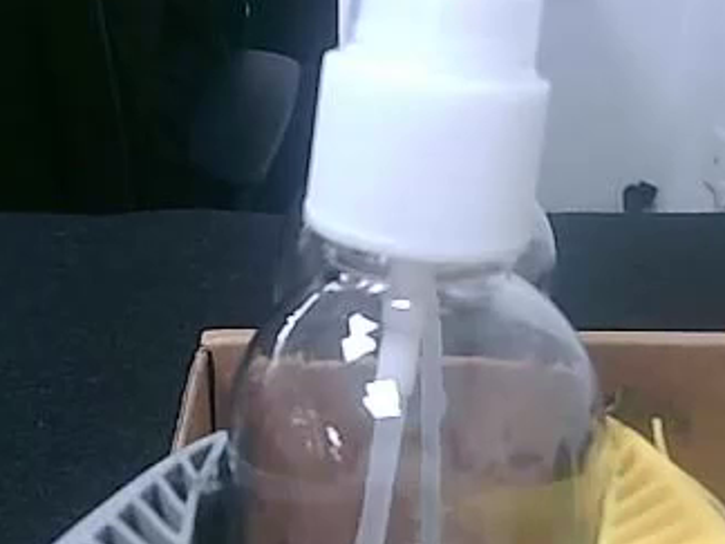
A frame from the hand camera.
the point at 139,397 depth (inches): 10.8
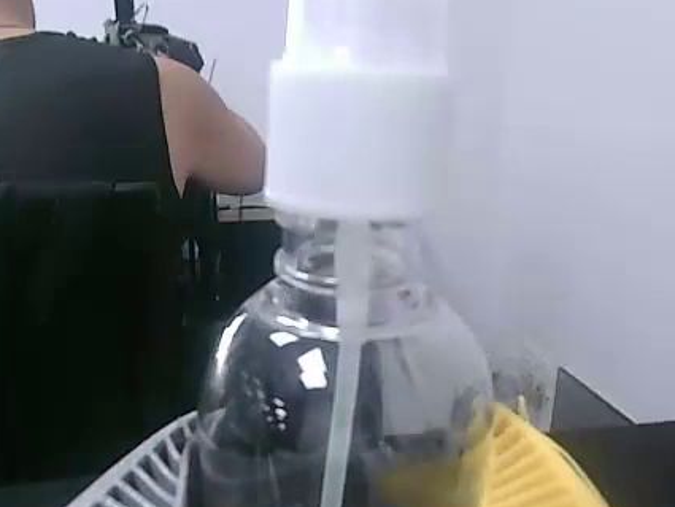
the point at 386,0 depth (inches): 3.9
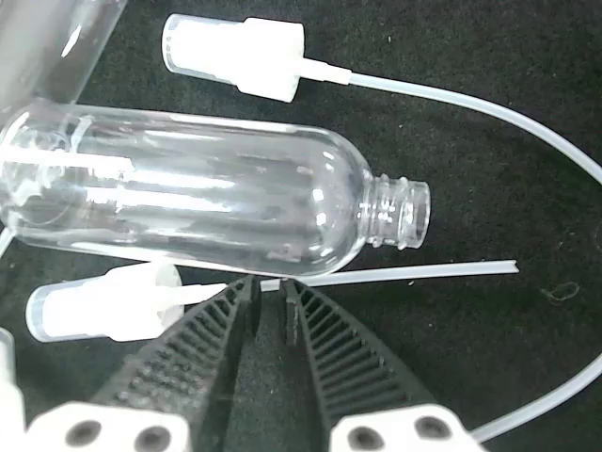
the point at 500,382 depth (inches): 5.8
